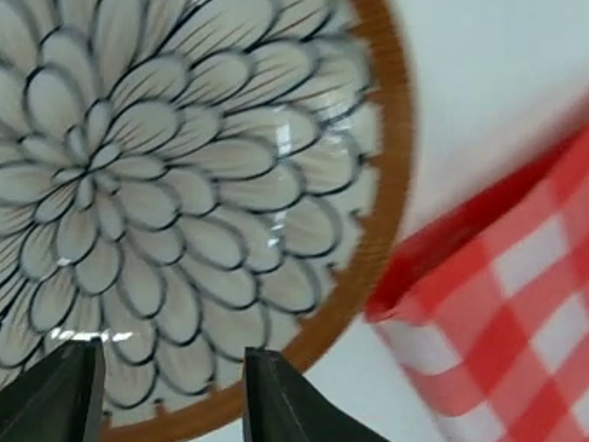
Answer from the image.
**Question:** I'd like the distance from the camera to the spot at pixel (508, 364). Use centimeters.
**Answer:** About 30.3 cm

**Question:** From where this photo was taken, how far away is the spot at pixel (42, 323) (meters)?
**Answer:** About 0.238 m

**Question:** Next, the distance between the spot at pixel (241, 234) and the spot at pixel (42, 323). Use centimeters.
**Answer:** About 8.0 cm

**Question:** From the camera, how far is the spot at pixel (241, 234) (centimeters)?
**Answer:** About 24.9 cm

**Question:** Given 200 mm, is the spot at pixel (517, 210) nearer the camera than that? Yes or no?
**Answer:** No

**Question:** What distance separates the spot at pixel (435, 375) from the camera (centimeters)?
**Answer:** About 28.4 cm

